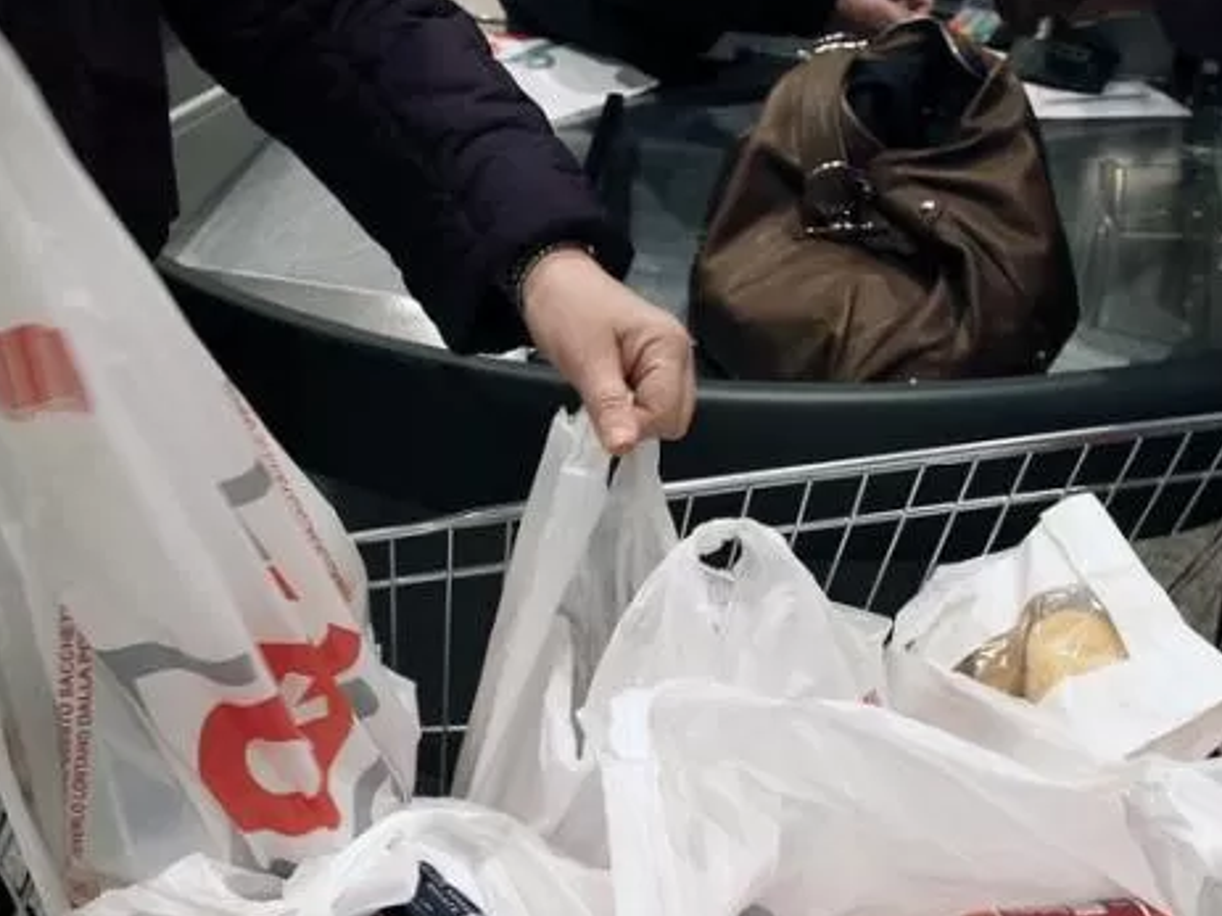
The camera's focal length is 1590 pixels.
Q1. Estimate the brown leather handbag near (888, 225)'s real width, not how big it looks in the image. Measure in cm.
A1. Somewhere near 30.2 cm.

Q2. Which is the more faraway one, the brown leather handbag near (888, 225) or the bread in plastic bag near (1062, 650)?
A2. The brown leather handbag, I'd say.

